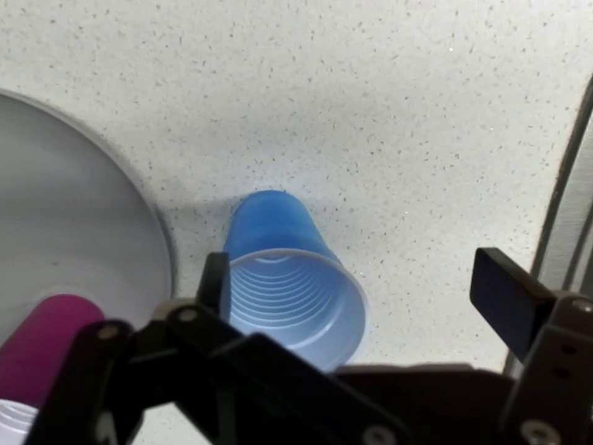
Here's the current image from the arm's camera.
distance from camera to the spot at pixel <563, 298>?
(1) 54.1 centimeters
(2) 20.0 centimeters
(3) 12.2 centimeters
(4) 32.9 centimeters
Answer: (3)
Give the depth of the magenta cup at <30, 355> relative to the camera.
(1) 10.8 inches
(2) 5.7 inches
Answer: (1)
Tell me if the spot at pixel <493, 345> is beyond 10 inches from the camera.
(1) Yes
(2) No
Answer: (1)
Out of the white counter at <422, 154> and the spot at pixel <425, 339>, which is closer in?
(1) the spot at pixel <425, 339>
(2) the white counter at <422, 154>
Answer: (2)
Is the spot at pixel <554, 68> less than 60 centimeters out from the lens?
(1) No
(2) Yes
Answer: (2)
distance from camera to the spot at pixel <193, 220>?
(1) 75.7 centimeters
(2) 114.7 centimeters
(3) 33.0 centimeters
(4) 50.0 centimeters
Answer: (3)
